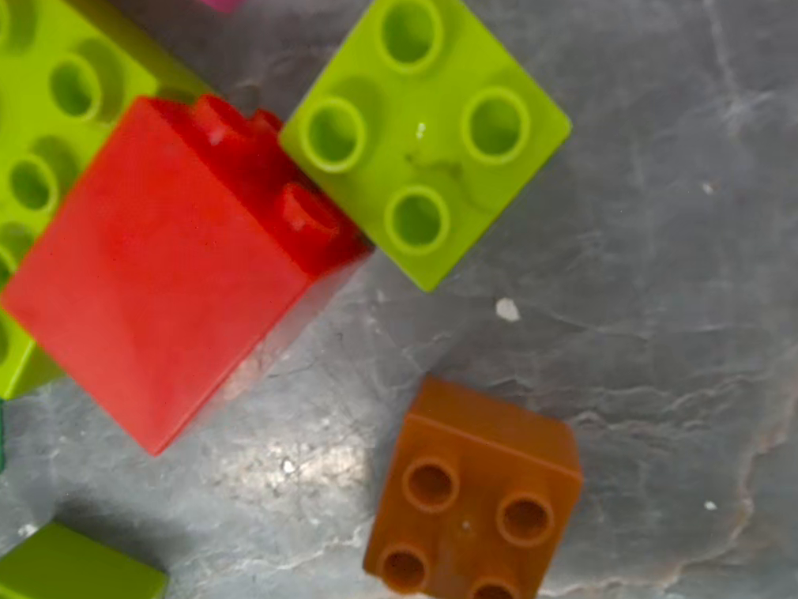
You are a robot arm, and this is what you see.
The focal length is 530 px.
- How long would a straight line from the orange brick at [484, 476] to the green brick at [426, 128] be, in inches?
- 2.0 inches
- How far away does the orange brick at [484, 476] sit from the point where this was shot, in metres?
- 0.088 metres
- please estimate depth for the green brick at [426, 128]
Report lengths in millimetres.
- 75 millimetres
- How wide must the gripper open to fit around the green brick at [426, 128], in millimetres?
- 31 millimetres
